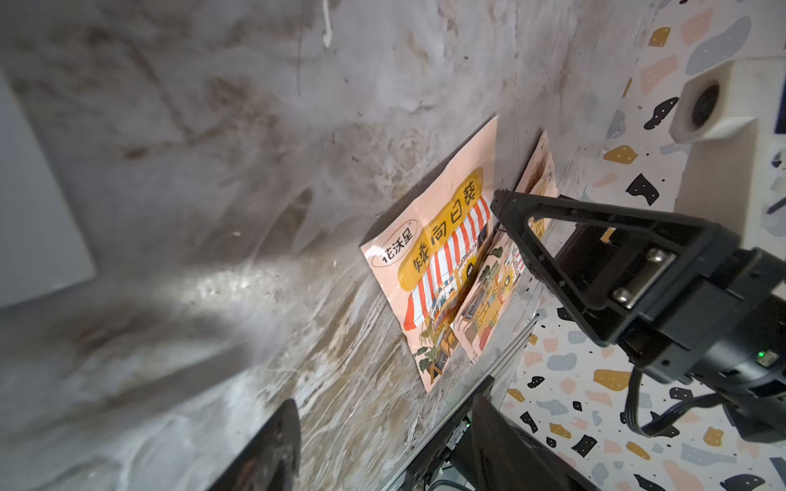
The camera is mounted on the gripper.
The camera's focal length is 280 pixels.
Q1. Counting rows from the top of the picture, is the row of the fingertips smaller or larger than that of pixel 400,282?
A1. larger

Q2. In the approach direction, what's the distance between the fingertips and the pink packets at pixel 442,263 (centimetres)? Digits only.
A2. 9.4

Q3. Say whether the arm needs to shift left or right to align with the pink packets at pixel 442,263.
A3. right

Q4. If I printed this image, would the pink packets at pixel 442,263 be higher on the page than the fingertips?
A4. yes

